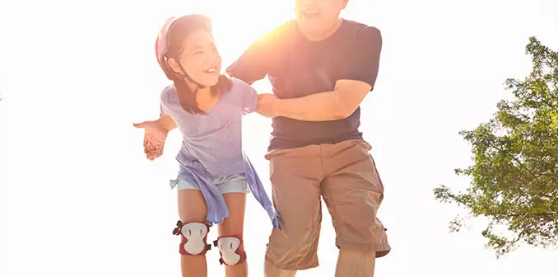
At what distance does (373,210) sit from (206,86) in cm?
141

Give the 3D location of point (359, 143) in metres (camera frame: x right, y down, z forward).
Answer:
(0.58, 0.03, 3.98)

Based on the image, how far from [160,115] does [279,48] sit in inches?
39.0

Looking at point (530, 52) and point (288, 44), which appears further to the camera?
point (530, 52)

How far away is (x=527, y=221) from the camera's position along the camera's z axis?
586 inches

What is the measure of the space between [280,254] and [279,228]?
178mm

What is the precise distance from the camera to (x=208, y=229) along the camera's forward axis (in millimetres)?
3607

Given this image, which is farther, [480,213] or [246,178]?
[480,213]

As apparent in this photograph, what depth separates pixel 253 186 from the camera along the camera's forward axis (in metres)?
3.91

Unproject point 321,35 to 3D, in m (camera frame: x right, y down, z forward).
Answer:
(0.31, -0.75, 4.02)

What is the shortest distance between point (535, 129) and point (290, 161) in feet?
40.0

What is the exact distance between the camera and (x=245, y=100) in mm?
3641

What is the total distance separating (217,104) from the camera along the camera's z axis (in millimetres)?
3637

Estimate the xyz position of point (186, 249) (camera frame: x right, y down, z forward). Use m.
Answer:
(-0.58, 0.70, 3.48)

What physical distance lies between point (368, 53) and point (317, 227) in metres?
1.27

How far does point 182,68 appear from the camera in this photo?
3488 millimetres

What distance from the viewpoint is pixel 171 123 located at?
3.86m

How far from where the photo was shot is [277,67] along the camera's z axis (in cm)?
405

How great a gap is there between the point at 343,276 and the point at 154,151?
155cm

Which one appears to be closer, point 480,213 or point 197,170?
point 197,170

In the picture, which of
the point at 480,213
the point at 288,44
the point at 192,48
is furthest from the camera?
the point at 480,213

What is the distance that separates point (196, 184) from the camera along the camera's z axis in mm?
3669

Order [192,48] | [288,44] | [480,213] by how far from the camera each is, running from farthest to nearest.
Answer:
[480,213] > [288,44] > [192,48]
